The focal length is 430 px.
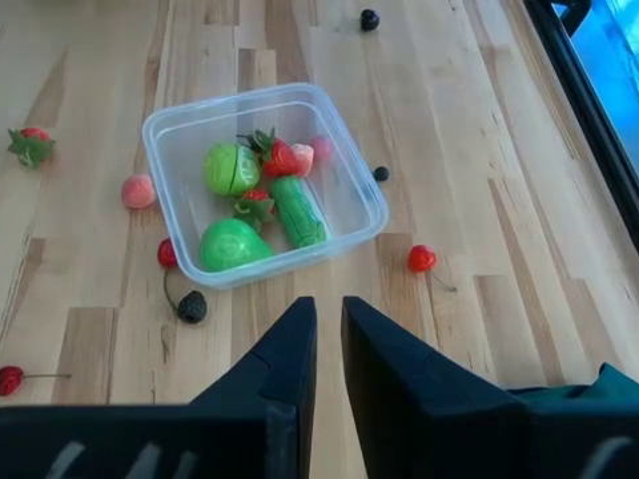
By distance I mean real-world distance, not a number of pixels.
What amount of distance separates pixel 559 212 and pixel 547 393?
194 mm

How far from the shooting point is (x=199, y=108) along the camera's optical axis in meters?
0.372

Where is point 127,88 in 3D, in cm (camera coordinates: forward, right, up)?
(44.8, -20.6, 16.2)

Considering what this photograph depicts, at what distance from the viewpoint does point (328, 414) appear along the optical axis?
0.338 m

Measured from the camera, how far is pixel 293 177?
16.06 inches

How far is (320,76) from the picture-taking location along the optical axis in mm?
503

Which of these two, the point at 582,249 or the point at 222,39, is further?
the point at 222,39

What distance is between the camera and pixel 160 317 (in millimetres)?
348

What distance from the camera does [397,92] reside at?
1.674ft

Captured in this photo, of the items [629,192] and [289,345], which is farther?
[629,192]

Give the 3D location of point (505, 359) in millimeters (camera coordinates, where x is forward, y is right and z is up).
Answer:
(384, 160, -104)

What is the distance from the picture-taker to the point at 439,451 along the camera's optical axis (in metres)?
0.053

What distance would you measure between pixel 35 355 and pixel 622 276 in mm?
536

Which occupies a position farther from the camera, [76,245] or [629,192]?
[629,192]

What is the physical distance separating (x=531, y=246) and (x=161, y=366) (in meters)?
0.364

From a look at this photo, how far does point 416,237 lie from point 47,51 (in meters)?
0.446

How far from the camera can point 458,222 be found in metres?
0.441

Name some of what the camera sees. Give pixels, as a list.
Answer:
- clear box [262, 182]
